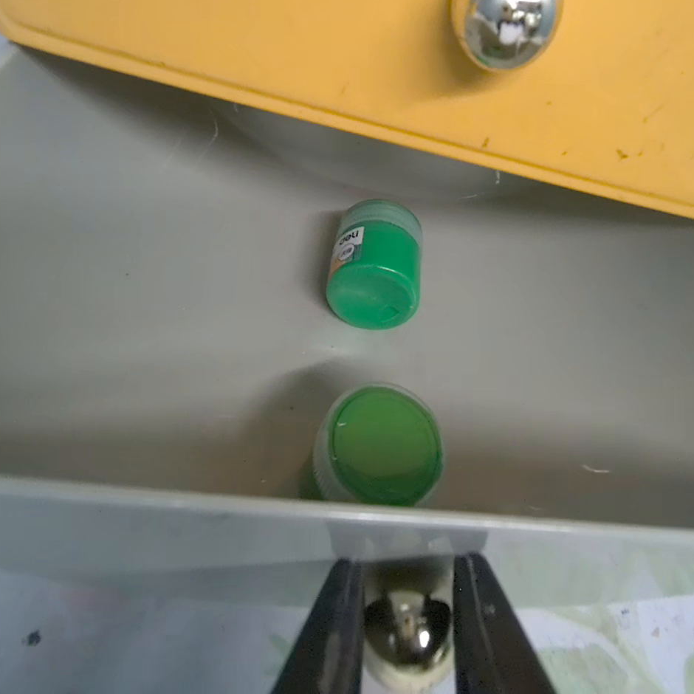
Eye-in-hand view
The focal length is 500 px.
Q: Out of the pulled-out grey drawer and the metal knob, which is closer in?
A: metal knob
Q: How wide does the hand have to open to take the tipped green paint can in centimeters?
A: 2.9
